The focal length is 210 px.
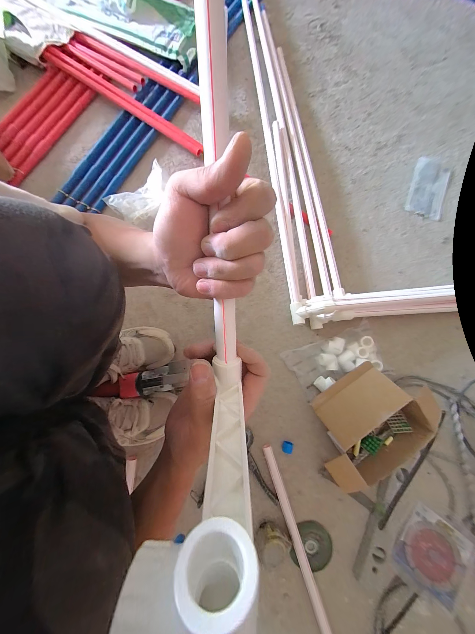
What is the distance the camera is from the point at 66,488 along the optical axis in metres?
0.153

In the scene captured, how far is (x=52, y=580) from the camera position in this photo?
107 millimetres

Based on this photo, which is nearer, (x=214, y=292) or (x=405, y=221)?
(x=214, y=292)

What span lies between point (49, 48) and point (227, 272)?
1.087m

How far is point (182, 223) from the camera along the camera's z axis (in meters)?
0.162

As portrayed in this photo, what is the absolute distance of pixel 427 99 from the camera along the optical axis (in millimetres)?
716

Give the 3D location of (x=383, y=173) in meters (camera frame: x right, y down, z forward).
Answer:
(0.462, -0.451, 0.662)

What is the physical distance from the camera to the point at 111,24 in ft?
2.333

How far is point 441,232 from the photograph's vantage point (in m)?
0.614

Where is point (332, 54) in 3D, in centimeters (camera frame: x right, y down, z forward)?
(34.2, -94.1, 75.4)

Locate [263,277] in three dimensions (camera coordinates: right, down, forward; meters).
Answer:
(0.072, -0.110, 0.588)

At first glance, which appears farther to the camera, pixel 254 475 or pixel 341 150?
pixel 341 150

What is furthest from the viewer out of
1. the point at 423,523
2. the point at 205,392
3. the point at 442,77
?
the point at 442,77

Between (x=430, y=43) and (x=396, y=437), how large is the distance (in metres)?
1.321

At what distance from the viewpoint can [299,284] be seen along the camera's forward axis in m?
0.588

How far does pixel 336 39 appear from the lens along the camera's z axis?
77.3cm

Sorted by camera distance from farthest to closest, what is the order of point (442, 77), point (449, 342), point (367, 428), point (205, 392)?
point (442, 77)
point (449, 342)
point (367, 428)
point (205, 392)

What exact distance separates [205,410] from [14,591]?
0.125m

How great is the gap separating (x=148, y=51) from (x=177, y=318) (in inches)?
35.64

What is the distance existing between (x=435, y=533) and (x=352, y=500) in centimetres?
17.7

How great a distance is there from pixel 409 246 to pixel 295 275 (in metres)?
0.348

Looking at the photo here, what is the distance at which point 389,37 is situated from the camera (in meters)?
0.779

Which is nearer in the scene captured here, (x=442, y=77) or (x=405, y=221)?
(x=405, y=221)
